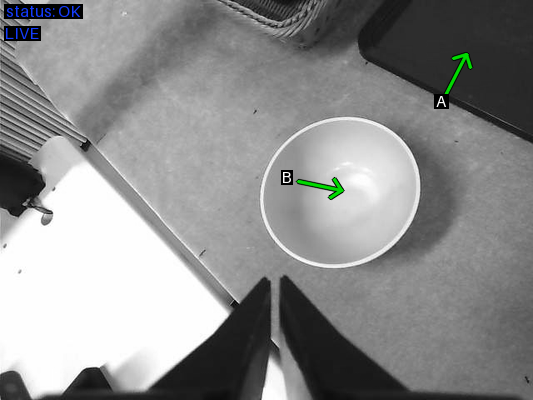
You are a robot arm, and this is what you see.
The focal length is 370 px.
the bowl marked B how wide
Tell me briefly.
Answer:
The real-world width of the bowl marked B is close to 123 mm.
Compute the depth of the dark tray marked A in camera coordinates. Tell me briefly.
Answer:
The camera sees the dark tray marked A at a depth of 332 mm.
